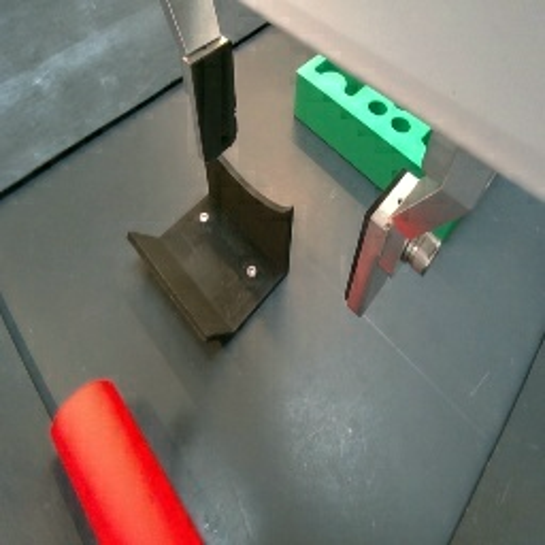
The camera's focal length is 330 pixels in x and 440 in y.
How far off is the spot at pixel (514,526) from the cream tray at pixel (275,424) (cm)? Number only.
no cream tray visible

i need the depth for the spot at pixel (179,380)
(in cm) Number only.
29.5

From this vantage point, how far off is the spot at pixel (463,501) (cm)? Number only.
25.4

Point to the dark fixture, then give the depth in cm.
(213,267), 33.9 cm

